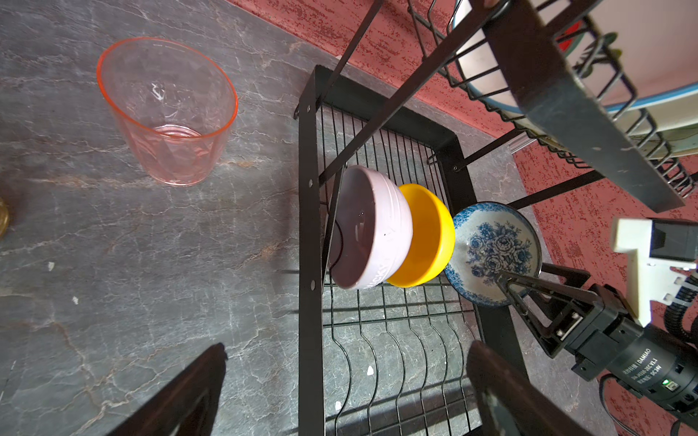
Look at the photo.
<question>In which lateral direction, left or right, does the dish rack at [384, 339] sit relative to the gripper?</question>
<answer>right</answer>
<question>If the gripper were to line up with the blue-white bowl at [498, 244], would it shift left or right?</question>
<answer>right</answer>
<question>Compute the lateral displacement of the yellow bowl at [430, 253] from the center of the fingertips. Measure in centimeters. Count right as positive.</question>
<answer>8.6</answer>
<question>How far off is the dish rack at [384, 339] from whoever took this picture in centimeters?</question>
<answer>29.7</answer>
